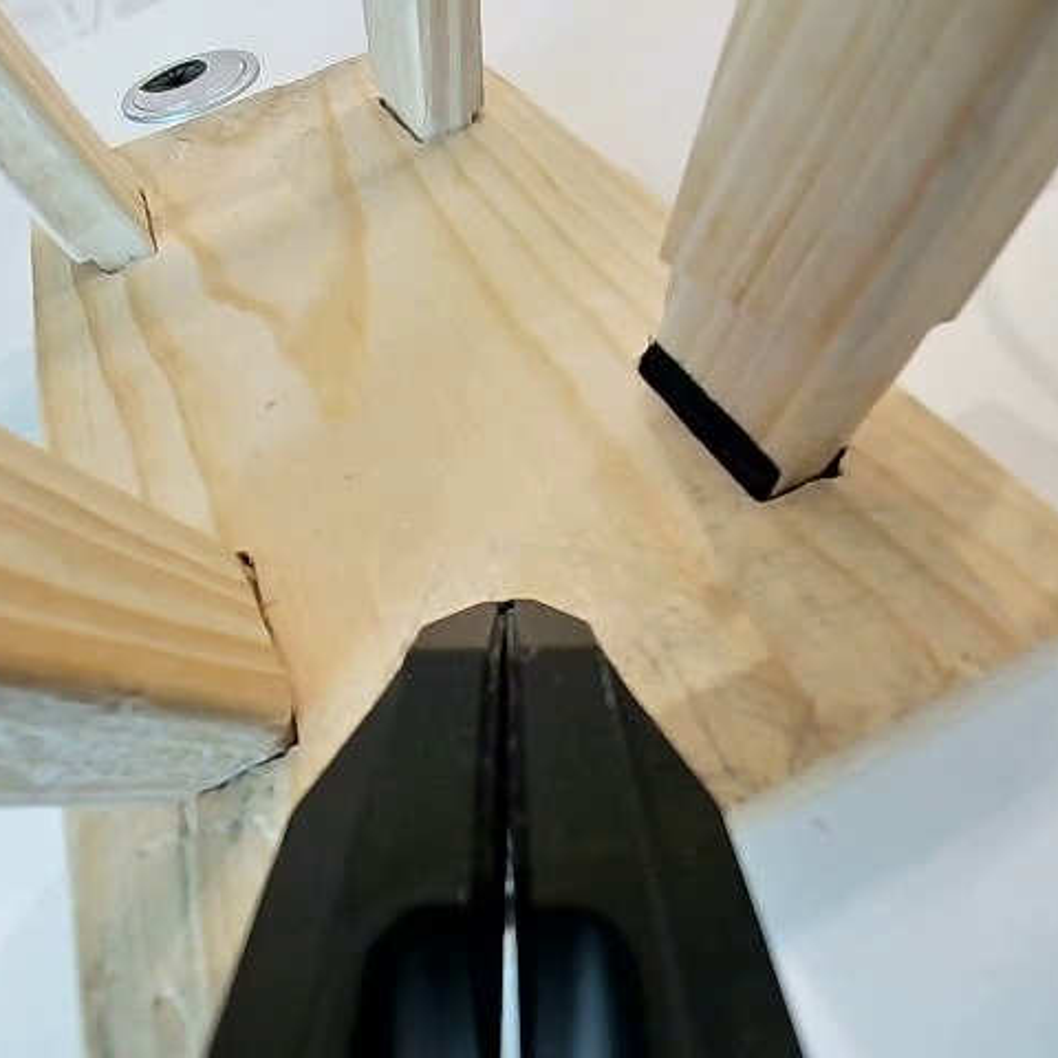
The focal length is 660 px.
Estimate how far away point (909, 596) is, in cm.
10.4
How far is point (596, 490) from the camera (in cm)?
12.3
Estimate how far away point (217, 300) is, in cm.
17.1
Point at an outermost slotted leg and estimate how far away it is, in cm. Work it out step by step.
Pixel: (878, 142)
Endpoints: (713, 87), (986, 269)
Size in the image = sqrt((986 - 713)**2 + (269 - 87)**2) = 328 px
Real size ~ 4.5 cm
Distance from the camera = focal length * real size / size in the image = 660 * 4.5 / 328 = 9.1 cm
